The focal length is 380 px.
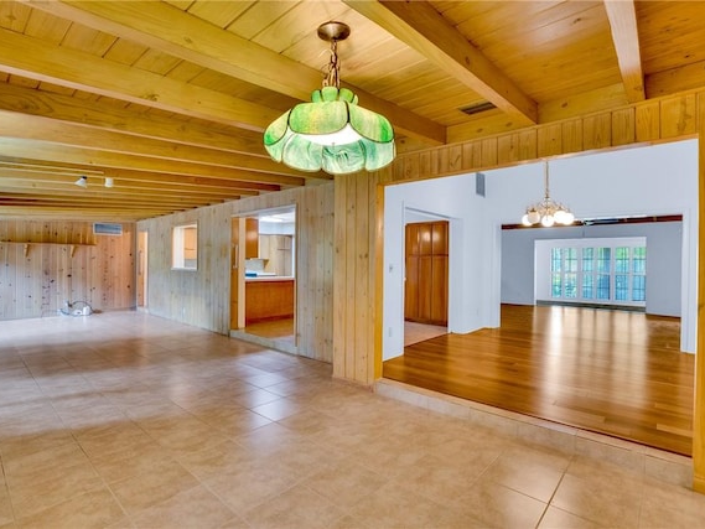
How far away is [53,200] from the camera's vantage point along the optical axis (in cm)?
642

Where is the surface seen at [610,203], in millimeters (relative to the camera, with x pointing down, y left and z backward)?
(-962, -4098, -5994)

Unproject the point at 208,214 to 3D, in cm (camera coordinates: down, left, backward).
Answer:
(-95, 276, -743)

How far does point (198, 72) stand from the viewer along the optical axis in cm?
250

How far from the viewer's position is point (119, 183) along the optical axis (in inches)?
206

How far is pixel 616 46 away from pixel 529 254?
10269 millimetres

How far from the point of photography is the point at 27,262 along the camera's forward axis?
8964 millimetres

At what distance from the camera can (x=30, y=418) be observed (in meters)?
3.29

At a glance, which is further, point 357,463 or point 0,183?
point 0,183

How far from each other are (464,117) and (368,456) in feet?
8.98

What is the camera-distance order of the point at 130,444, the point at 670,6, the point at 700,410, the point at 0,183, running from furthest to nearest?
the point at 0,183
the point at 130,444
the point at 700,410
the point at 670,6

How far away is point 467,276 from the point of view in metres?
6.49

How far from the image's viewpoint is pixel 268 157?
4131 millimetres

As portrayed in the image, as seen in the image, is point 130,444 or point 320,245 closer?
point 130,444

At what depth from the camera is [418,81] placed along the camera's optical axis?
255cm

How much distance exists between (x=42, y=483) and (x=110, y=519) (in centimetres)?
69

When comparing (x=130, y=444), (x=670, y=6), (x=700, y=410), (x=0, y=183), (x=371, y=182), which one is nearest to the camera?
(x=670, y=6)

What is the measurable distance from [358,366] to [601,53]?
329cm

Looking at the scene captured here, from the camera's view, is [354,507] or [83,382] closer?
[354,507]

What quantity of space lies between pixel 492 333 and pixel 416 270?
6.08 feet

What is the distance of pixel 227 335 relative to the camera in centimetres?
684

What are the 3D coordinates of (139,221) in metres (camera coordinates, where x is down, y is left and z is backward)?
(-1.13, 5.54, -10.08)

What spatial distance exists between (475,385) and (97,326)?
7610 mm
